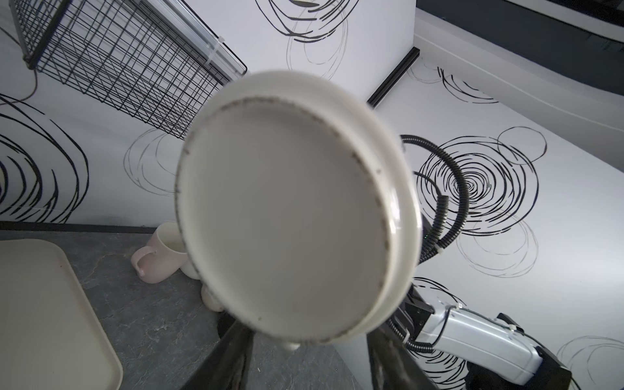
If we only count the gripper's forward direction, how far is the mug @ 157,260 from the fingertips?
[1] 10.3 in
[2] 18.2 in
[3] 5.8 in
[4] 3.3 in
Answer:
[1]
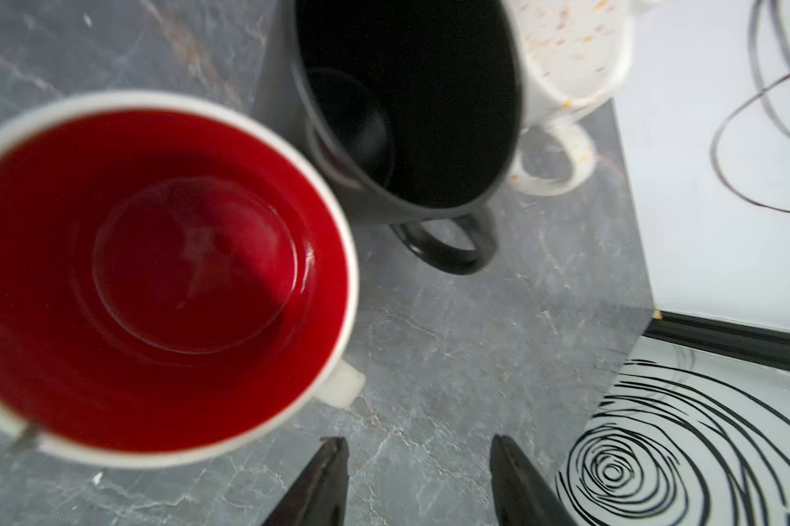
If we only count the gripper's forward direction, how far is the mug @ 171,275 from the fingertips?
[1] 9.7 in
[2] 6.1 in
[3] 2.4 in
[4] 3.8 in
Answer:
[3]
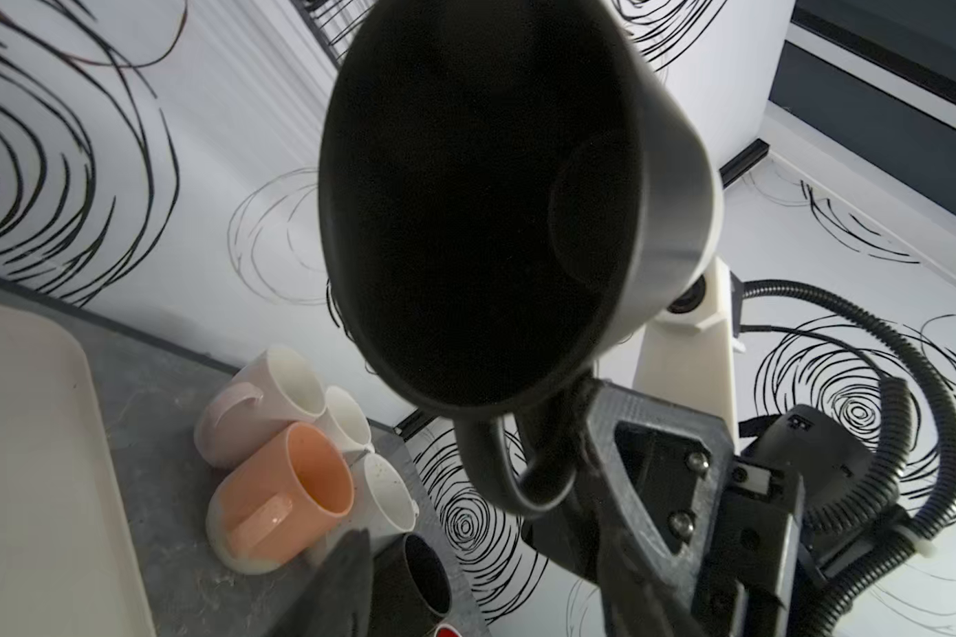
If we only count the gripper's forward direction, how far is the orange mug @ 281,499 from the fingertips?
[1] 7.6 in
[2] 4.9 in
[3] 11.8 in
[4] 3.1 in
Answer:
[1]
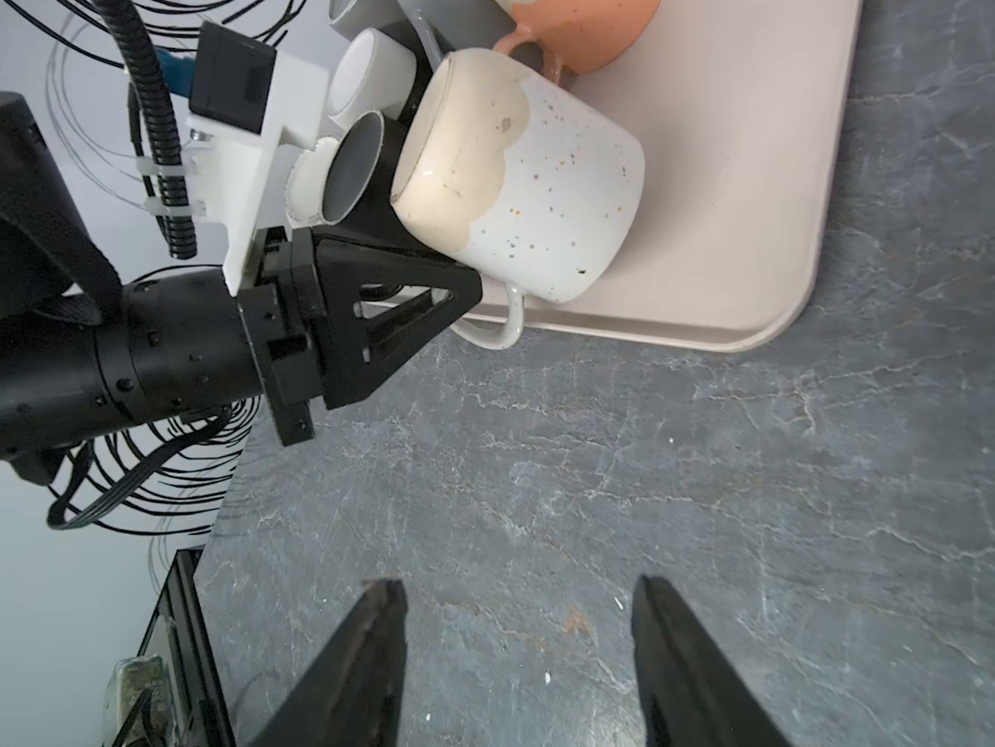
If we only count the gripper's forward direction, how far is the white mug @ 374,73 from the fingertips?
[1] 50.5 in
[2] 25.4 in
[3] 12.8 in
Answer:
[3]
